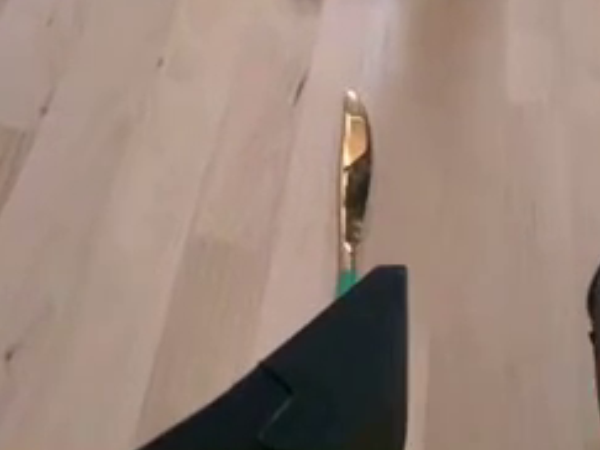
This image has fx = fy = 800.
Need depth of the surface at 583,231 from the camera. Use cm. Approximately 51.6 centimeters.
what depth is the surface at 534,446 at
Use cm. Approximately 43.2 centimeters.
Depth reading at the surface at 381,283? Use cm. Approximately 9.7 centimeters.
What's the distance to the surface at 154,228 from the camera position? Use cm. Approximately 45.8 centimeters.
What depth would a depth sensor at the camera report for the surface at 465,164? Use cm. Approximately 52.6 centimeters.
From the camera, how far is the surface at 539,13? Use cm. Approximately 62.5 centimeters.
